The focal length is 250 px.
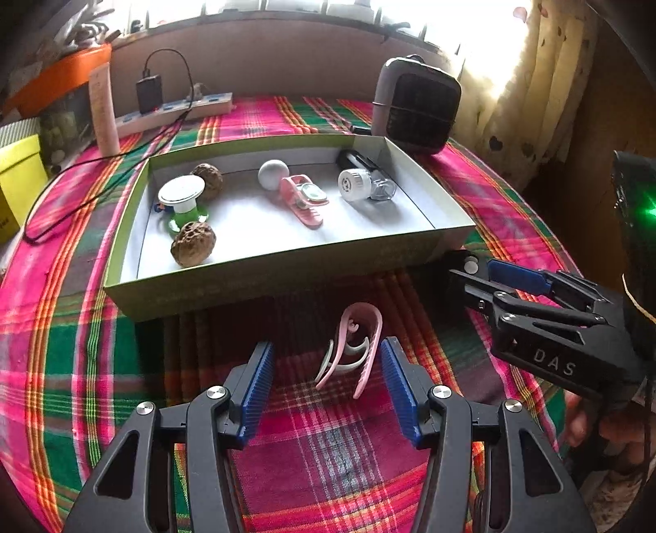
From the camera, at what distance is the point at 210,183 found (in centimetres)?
17.0

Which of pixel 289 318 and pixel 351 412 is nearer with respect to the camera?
pixel 351 412

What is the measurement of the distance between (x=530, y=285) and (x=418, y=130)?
9.59 inches

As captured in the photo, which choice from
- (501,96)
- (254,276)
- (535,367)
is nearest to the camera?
(535,367)

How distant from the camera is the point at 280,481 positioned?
86 mm

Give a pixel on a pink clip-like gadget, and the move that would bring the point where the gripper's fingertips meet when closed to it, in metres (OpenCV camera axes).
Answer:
(304, 198), offset (-0.017, -0.091, 0.042)

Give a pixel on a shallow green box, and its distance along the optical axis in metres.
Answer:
(263, 282), 0.129 metres

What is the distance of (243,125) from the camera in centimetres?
29.7

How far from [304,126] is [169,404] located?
1.172 ft

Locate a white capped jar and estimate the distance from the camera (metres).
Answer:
[354,185], 0.193 metres

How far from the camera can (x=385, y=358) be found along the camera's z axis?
110 mm

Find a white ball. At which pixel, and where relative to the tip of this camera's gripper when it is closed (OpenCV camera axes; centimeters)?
(274,174), offset (-4.3, -11.9, 5.9)

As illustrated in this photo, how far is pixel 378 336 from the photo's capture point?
0.123 metres

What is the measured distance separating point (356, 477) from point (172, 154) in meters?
0.265

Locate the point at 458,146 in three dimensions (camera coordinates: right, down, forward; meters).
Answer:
(0.264, -0.264, 0.409)

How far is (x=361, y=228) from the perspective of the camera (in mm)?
191

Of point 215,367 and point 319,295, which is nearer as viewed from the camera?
point 215,367

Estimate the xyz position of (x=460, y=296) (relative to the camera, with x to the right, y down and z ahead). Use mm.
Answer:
(83, 11, 143)

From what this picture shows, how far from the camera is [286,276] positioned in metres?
0.132

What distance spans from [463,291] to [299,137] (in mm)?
192

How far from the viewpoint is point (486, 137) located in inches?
23.01
